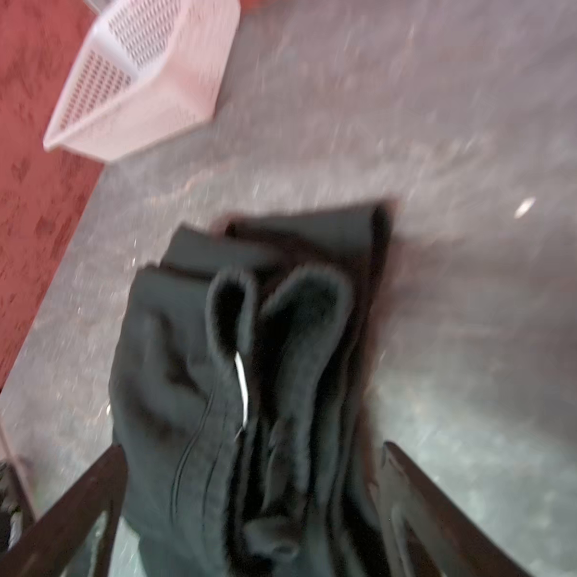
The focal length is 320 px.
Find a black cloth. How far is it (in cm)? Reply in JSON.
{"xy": [250, 499], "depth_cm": 17.7}
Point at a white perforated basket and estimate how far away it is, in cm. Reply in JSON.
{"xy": [141, 89], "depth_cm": 36.7}
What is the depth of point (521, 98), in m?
0.217
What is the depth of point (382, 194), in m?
0.257
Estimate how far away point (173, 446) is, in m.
0.205
